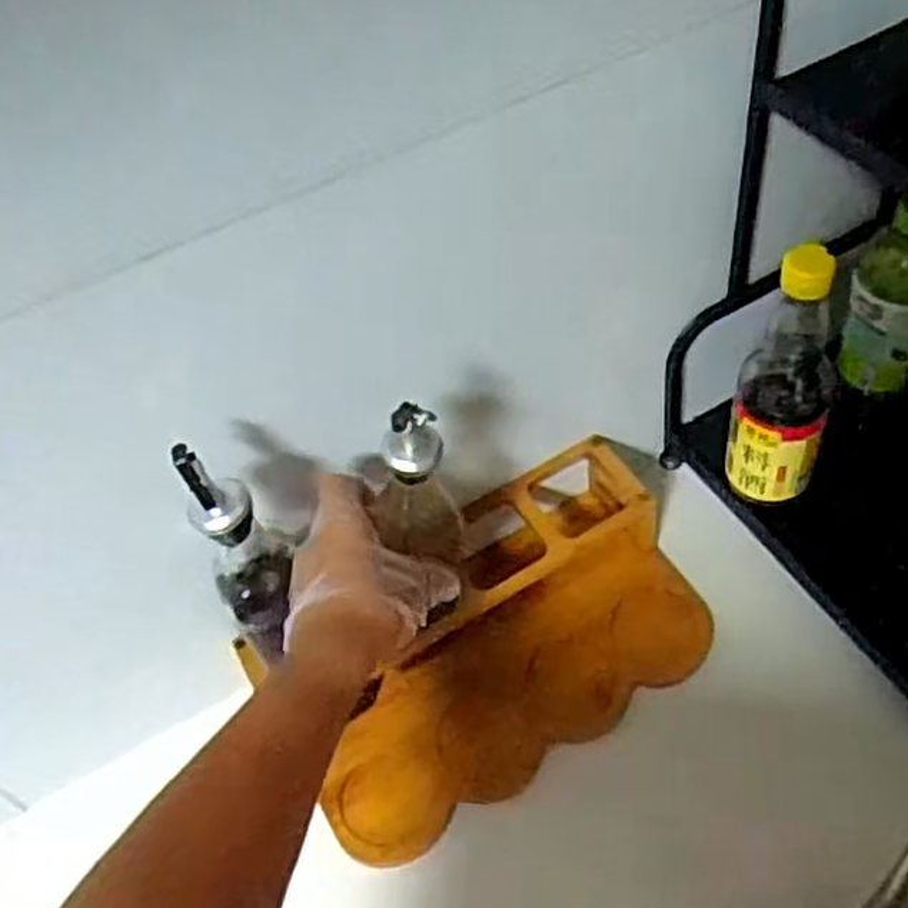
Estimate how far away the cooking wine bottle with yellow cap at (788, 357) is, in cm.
66.3
